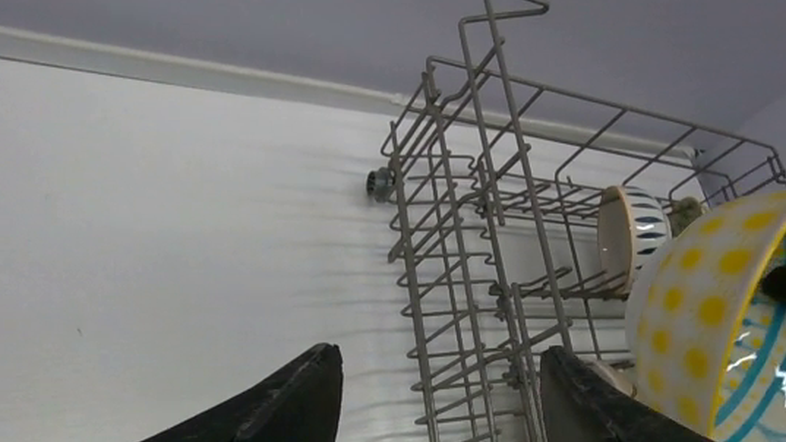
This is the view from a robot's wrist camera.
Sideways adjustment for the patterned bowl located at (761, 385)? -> 13.3 cm to the right
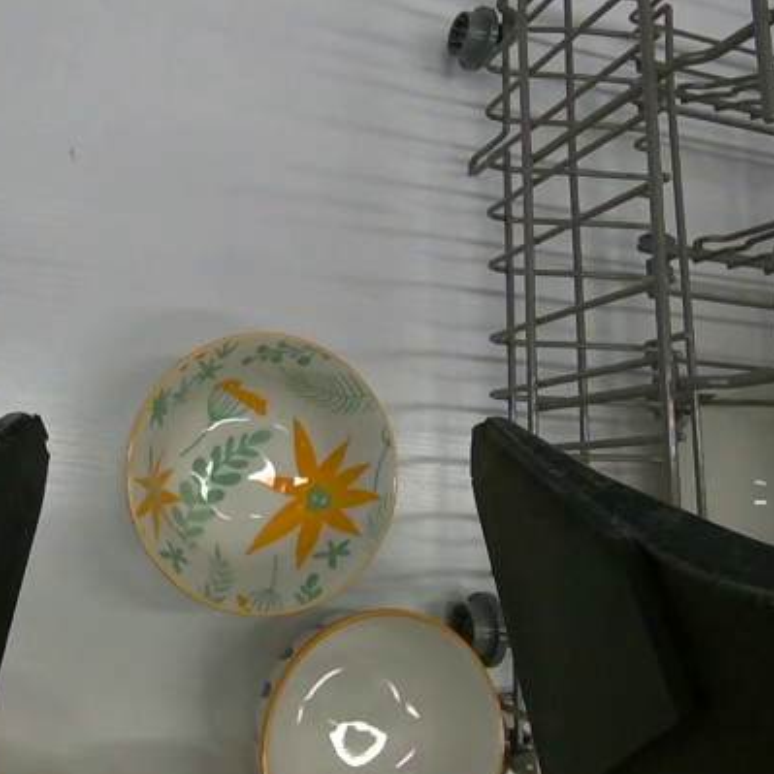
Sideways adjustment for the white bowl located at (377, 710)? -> 4.7 cm to the right
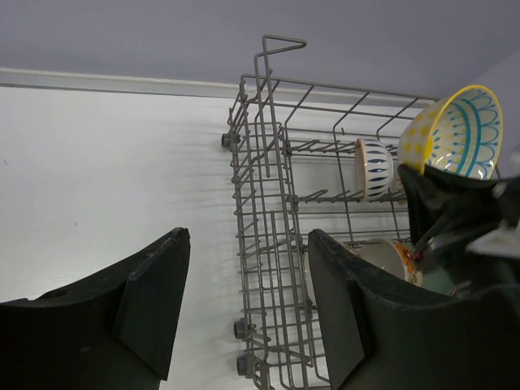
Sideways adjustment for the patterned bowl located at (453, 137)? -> 21.4 cm to the right
